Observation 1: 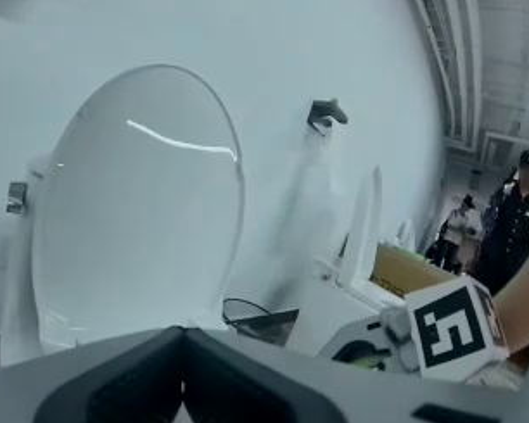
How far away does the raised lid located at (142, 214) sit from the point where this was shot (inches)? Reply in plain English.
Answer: Looks like 13.7 in.
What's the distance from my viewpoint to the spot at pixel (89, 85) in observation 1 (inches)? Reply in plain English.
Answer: Looks like 17.4 in.
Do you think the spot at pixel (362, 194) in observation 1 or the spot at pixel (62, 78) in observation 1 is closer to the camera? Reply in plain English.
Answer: The closer one is the spot at pixel (62, 78) in observation 1.
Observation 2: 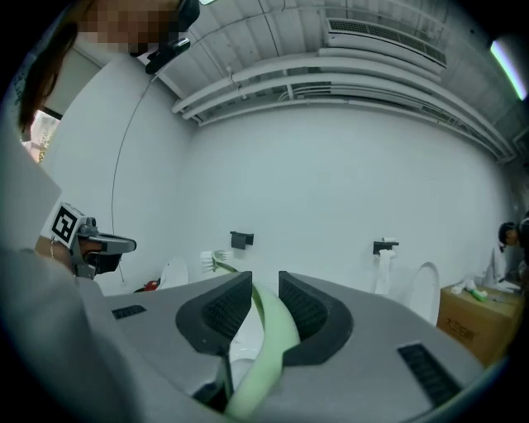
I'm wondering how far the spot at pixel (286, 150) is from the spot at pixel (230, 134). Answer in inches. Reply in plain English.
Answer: Best guess: 29.7 in.
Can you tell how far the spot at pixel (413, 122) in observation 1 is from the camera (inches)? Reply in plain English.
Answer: I'd estimate 92.9 in.
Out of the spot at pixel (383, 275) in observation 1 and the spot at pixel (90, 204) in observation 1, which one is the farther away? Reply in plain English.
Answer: The spot at pixel (383, 275) in observation 1 is more distant.
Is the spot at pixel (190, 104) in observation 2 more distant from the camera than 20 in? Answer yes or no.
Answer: yes
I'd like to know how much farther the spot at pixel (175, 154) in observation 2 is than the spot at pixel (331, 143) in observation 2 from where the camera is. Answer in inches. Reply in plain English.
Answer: Roughly 15.2 in.
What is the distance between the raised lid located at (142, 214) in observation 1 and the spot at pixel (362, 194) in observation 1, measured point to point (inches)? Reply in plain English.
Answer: Close to 40.5 in.
